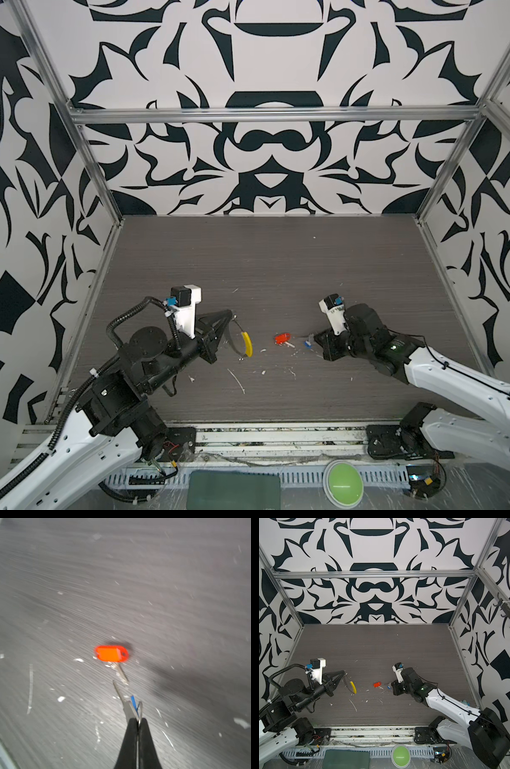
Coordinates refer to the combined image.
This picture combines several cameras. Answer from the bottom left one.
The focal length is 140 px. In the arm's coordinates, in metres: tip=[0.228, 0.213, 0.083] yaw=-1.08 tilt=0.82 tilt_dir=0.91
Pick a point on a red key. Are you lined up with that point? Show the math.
Red key: at (112, 653)
Going straight down, the gripper lands at: (161, 709)
Offset right in the image ≈ -0.056 m
Offset up in the image ≈ 0.062 m
Image right, in the arm's axes = (cos(yaw), sin(yaw)) = (cos(-1.08), sin(-1.08)) = (0.471, -0.882)
Image up, in the arm's axes = (-sin(yaw), cos(yaw)) = (0.882, 0.471)
Move = offset right * image right + offset up * image up = -0.056 * (0.471, -0.882) + 0.062 * (0.882, 0.471) = (0.028, 0.079) m
New position = tip + move = (0.228, 0.213) + (0.028, 0.079) = (0.256, 0.292) m
Length of the move = sqrt(0.028^2 + 0.079^2) = 0.084 m
Lined up (within 0.02 m)? 0.084 >= 0.02, so no
